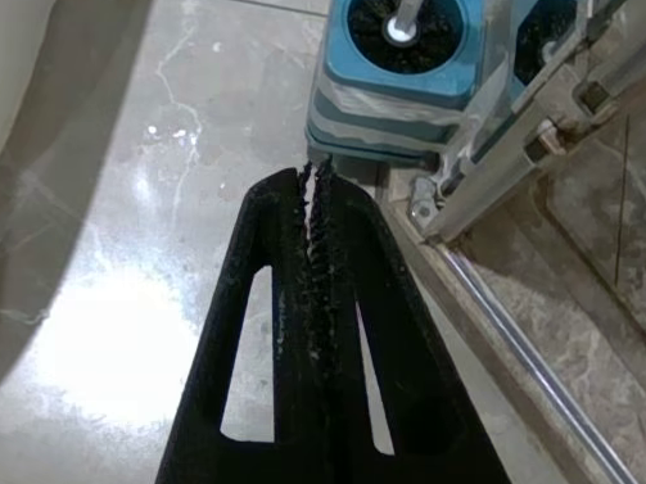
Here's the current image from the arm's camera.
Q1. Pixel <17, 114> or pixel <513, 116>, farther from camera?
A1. pixel <17, 114>

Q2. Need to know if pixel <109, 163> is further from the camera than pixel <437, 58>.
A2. Yes.

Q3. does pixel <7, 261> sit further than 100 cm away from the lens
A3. No.

